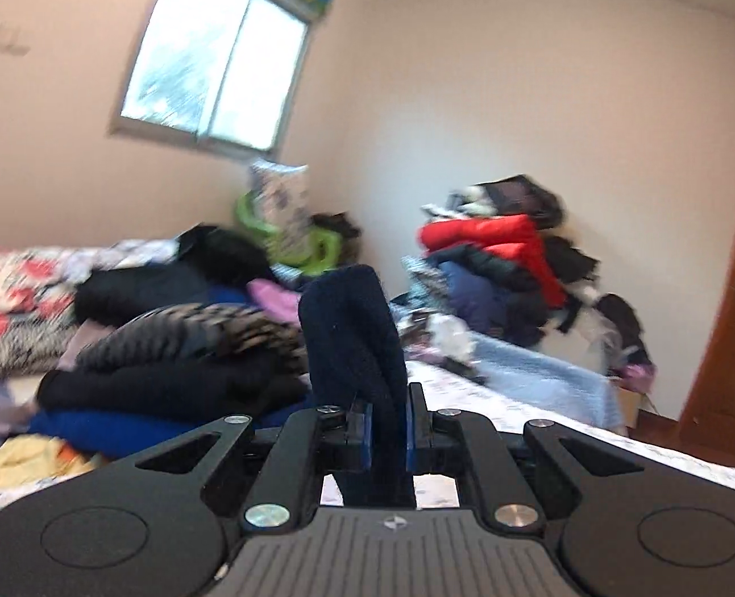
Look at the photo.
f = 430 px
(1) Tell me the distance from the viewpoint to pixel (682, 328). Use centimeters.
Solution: approximately 190.7 centimeters
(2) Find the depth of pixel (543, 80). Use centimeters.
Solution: approximately 213.6 centimeters
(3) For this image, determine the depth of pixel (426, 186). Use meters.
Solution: approximately 2.554 meters
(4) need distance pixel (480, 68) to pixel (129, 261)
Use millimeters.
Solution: approximately 2317 millimeters
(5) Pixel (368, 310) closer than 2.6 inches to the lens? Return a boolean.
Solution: false
